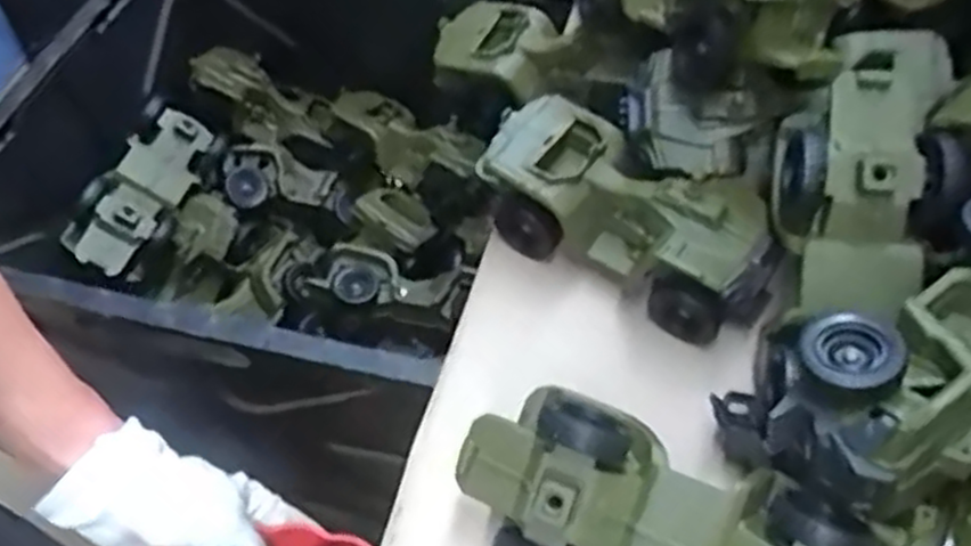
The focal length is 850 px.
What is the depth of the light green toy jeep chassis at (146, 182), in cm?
79.5
